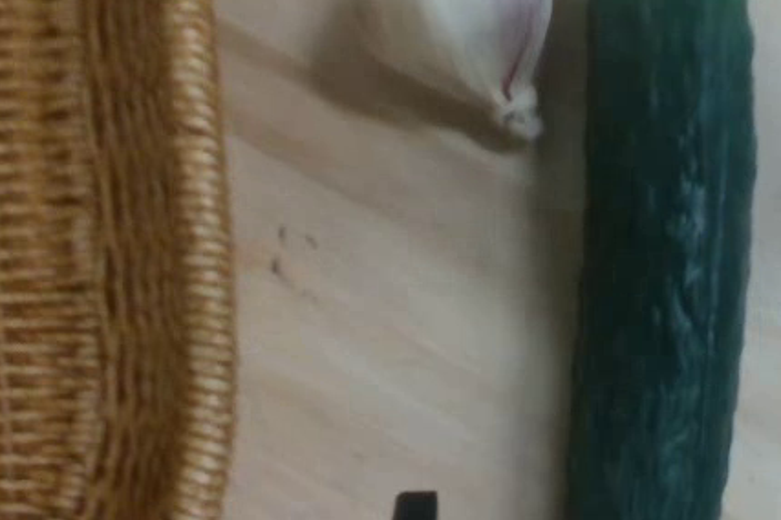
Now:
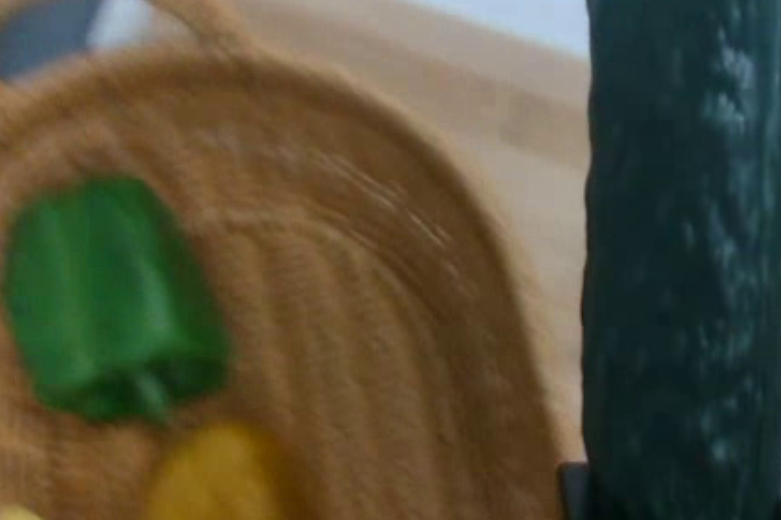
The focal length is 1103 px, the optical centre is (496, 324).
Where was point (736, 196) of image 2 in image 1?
moved
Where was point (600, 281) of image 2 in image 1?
moved
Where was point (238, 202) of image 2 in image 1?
out of view
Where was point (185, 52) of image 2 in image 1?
out of view
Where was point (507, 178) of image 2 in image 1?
out of view
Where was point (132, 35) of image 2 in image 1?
out of view
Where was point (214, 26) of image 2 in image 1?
out of view
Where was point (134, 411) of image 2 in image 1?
out of view
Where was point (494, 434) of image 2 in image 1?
[100, 17]
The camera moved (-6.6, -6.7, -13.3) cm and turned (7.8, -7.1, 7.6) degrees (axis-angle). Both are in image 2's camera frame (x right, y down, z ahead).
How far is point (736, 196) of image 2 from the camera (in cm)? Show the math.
In image 1: it moved, so can't triangulate
Depth by eye ~ 13.6 cm
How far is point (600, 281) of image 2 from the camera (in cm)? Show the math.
In image 1: it moved, so can't triangulate
Depth by eye ~ 14.5 cm
